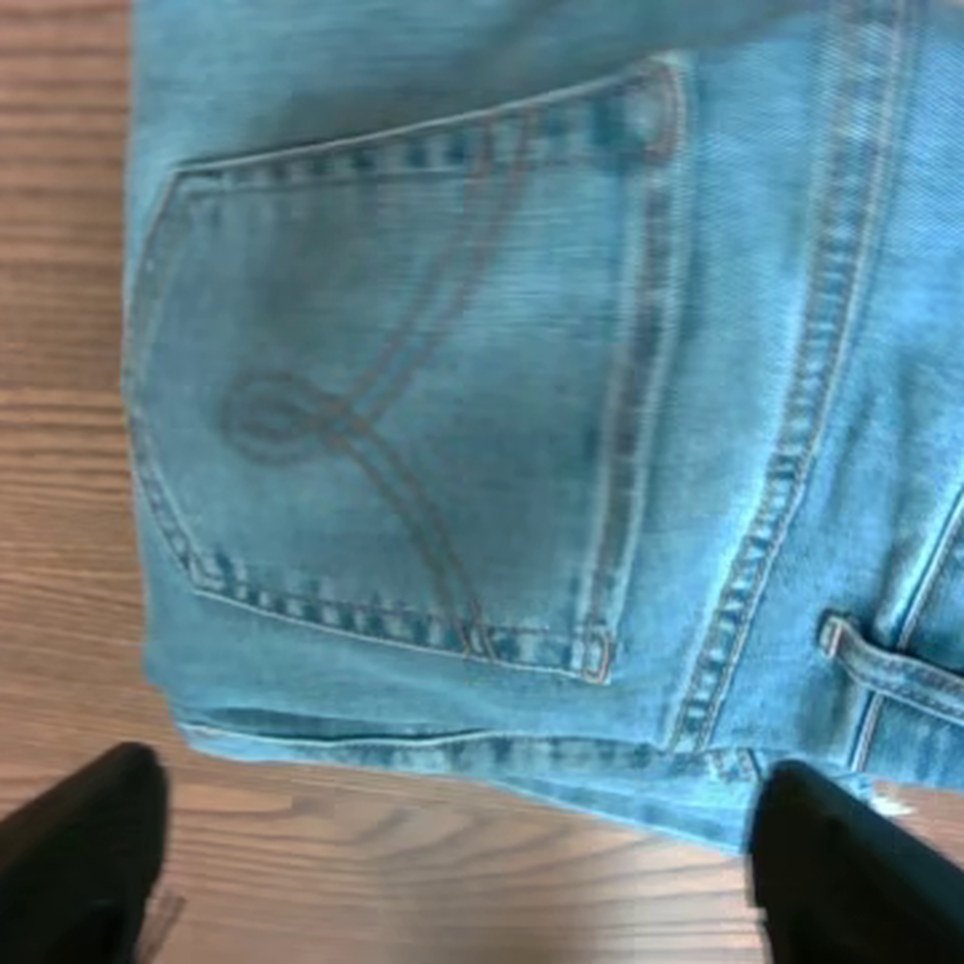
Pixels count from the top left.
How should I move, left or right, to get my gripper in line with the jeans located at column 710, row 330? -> right
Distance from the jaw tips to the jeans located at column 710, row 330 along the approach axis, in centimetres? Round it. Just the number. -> 13
